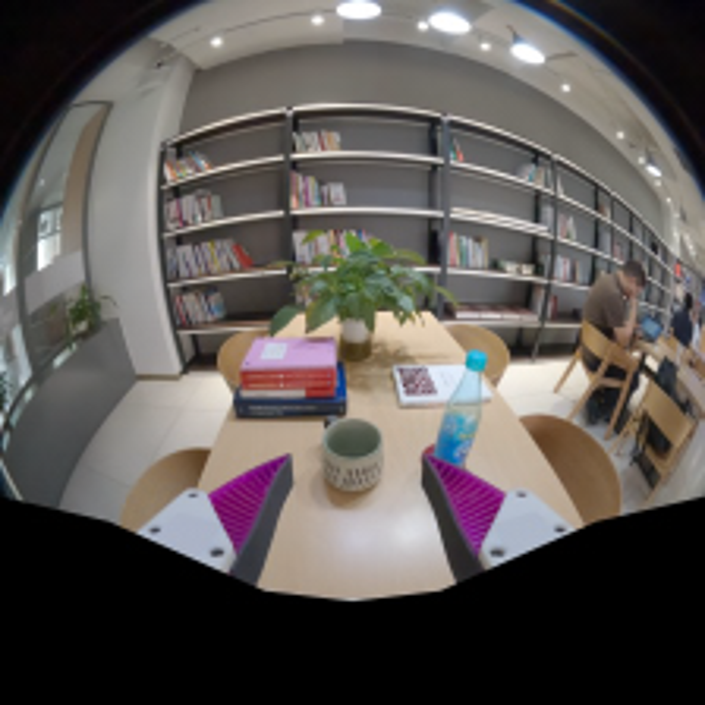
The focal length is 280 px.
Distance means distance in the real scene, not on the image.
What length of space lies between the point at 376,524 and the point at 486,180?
249.4cm

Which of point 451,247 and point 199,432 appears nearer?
point 199,432

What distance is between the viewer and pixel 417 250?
2.104 meters

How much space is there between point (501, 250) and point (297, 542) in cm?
255.4

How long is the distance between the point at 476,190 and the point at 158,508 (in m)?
2.657

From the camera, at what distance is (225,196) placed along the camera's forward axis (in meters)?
1.796

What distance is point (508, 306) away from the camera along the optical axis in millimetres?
2285

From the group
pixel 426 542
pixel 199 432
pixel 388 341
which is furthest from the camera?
pixel 199 432

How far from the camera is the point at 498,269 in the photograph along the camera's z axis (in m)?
2.058

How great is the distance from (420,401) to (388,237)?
1765mm

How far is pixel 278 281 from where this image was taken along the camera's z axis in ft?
7.182

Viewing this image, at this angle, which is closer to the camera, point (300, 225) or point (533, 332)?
point (300, 225)

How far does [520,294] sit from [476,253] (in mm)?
808

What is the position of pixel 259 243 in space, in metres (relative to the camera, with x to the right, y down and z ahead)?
(-0.759, -0.871, 2.017)

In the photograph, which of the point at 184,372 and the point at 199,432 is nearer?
the point at 199,432

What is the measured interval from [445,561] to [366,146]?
92.55 inches

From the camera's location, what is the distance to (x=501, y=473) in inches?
16.81

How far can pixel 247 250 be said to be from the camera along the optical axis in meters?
2.027

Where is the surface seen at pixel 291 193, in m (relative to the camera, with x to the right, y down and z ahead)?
(-0.431, -1.090, 1.640)

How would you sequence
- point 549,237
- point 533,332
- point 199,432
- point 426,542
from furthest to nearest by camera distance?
point 533,332, point 549,237, point 199,432, point 426,542

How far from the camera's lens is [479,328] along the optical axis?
1094mm

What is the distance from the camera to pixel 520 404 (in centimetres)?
176.0

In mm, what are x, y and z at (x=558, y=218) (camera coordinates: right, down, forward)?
(1905, -1234, 1763)
